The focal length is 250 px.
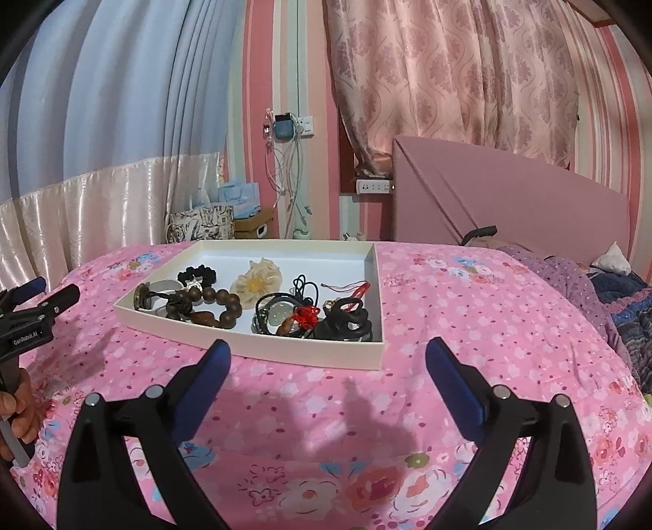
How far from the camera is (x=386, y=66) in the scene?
2.491 feet

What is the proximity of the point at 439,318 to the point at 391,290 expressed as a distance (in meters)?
0.08

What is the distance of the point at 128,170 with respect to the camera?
1.700 feet

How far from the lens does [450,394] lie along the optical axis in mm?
72

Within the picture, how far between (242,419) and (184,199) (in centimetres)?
91.0

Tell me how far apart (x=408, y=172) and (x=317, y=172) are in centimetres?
38.9

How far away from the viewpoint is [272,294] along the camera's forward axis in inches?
10.97

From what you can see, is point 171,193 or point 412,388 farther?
point 171,193

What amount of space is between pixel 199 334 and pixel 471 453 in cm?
25.3

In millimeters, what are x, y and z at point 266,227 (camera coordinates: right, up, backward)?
(-263, 181, -1078)

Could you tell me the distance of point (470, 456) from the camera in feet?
0.37

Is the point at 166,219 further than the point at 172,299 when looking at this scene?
Yes

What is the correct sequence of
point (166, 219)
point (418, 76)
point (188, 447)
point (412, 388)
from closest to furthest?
point (188, 447)
point (412, 388)
point (166, 219)
point (418, 76)

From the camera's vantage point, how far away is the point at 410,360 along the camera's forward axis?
209mm

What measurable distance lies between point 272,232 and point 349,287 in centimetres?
87.5

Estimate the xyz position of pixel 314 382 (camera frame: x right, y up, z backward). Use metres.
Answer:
(-0.010, -0.095, -0.195)

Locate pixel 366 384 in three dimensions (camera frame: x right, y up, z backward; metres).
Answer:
(0.033, -0.096, -0.191)

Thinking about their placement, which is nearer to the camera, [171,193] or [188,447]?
[188,447]

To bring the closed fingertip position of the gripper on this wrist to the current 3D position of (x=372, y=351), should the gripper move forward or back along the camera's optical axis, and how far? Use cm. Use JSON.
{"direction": "forward", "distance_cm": 6.5}

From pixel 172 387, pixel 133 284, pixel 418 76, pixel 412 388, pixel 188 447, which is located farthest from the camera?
pixel 418 76

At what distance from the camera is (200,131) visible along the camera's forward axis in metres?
0.87

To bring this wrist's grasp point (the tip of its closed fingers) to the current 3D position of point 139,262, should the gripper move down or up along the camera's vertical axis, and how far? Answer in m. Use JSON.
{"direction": "up", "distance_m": 0.049}

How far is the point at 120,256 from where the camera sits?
0.47m

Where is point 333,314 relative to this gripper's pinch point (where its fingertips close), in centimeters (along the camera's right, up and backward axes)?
(0.5, -0.4, -8.8)

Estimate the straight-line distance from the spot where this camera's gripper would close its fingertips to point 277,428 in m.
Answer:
0.09

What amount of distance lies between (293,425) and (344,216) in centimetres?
102.4

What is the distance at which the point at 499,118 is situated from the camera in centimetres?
79.7
